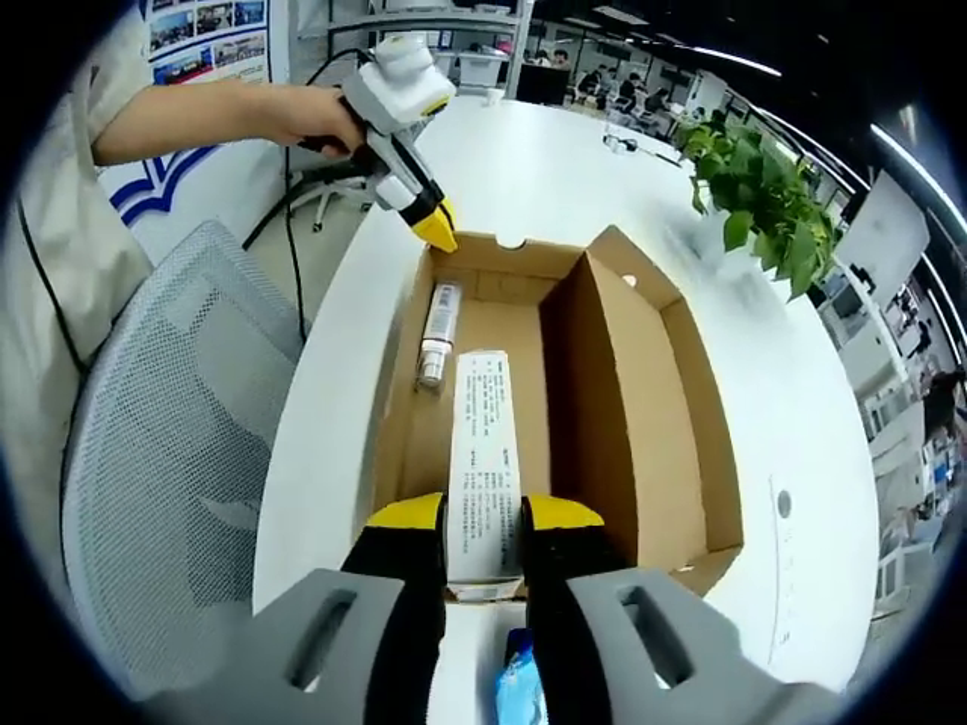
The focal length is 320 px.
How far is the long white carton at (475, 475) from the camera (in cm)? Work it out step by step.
Actual size ≈ 2.6 cm
Opposite edges: (449, 475), (520, 475)
Apparent size = 520 - 449 = 71 px
Distance = focal length × actual size / apparent size = 320 × 2.6 / 71 = 11.7 cm
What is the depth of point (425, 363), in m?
0.275
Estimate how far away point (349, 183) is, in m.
1.693
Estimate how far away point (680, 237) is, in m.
0.538
